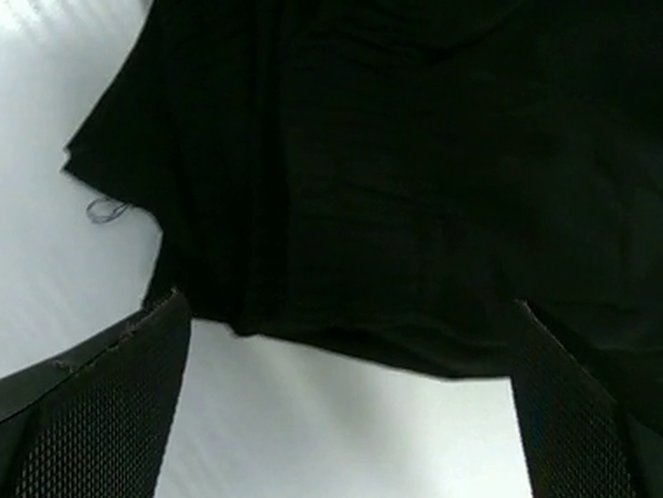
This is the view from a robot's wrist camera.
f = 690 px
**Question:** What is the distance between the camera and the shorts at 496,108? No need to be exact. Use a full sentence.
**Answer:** Relative to the camera, the shorts at 496,108 sits at a depth of 0.19 m.

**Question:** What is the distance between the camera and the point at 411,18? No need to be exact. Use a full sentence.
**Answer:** Relative to the camera, the point at 411,18 sits at a depth of 0.18 m.

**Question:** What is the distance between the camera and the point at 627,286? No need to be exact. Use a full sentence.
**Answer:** Relative to the camera, the point at 627,286 sits at a depth of 0.19 m.

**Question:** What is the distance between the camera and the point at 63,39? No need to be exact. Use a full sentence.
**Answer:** Relative to the camera, the point at 63,39 sits at a depth of 0.19 m.

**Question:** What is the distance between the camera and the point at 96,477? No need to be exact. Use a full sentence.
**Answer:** Relative to the camera, the point at 96,477 sits at a depth of 0.11 m.

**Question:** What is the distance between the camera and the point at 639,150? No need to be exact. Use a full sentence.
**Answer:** Relative to the camera, the point at 639,150 sits at a depth of 0.20 m.

